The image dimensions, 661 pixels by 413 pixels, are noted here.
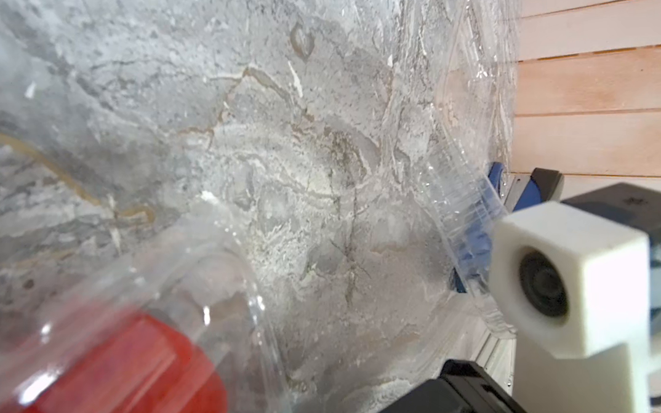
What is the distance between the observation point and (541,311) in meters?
0.118

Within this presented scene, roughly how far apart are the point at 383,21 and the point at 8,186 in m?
0.170

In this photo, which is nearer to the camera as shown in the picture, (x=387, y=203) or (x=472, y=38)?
(x=387, y=203)

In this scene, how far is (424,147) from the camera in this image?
25.9cm

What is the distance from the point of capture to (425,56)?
24.9 centimetres

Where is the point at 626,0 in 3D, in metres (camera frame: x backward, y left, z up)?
(-0.496, -0.329, 0.216)

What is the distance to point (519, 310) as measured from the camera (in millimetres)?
126

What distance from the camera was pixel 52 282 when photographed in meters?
0.083

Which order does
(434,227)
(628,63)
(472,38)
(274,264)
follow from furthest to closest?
1. (628,63)
2. (472,38)
3. (434,227)
4. (274,264)

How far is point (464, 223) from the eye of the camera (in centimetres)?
34.7

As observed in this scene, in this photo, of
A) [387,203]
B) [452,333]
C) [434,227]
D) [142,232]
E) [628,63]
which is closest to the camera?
[142,232]

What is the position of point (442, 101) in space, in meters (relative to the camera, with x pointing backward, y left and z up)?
(-0.278, -0.071, 0.063)

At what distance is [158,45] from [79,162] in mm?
34

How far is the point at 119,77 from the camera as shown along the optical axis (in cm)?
9.2

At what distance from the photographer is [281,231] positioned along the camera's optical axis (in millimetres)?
147

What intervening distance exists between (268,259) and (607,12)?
54.4cm

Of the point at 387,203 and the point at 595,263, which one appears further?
the point at 387,203

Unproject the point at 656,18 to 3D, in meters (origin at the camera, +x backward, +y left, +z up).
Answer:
(-0.485, -0.353, 0.192)

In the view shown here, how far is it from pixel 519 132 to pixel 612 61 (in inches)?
4.70

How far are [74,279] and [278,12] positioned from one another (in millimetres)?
98

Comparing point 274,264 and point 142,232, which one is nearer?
point 142,232

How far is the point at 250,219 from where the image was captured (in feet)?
0.435

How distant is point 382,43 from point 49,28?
0.150 metres
